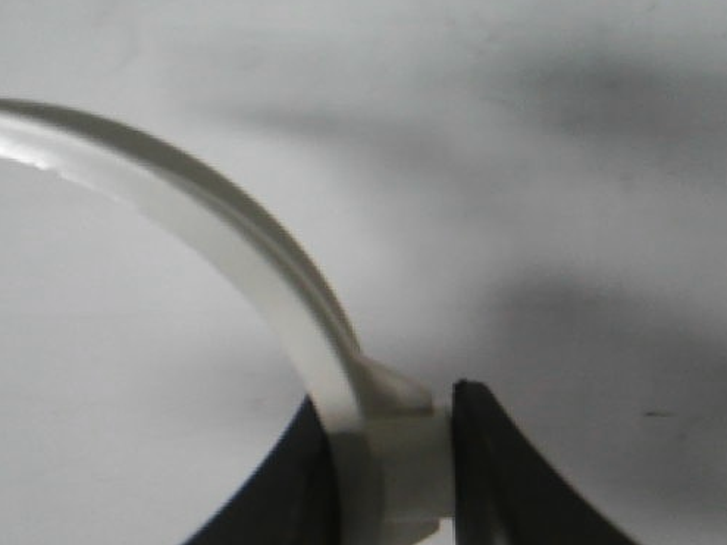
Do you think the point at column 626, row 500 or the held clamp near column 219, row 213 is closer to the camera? the held clamp near column 219, row 213
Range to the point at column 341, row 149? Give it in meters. approx. 0.189 m
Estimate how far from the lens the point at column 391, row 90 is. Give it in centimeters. approx. 18.6 cm
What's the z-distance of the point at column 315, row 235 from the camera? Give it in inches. approx. 7.6 in
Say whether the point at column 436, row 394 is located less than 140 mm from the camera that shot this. no
